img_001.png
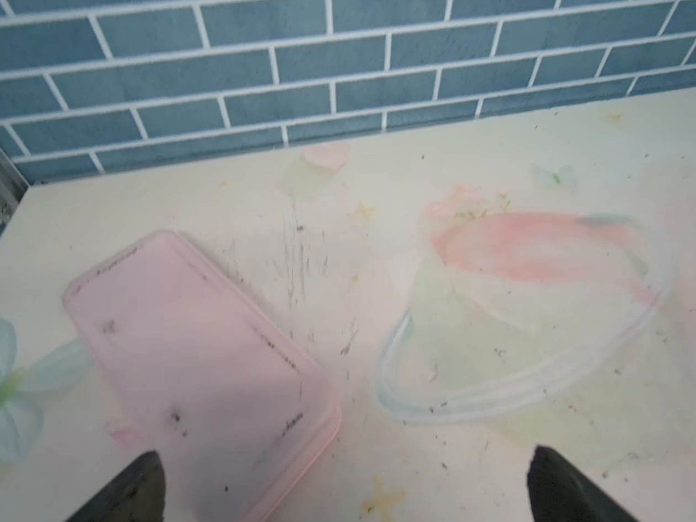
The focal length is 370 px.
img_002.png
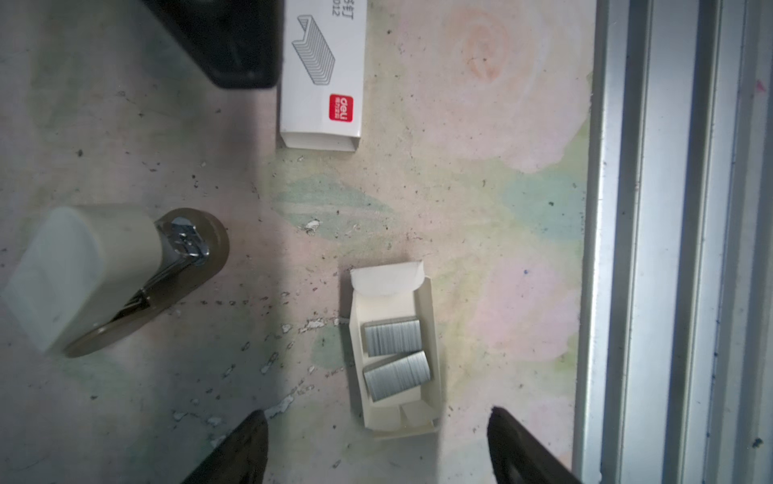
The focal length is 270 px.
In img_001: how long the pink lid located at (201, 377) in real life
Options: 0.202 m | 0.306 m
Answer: 0.202 m
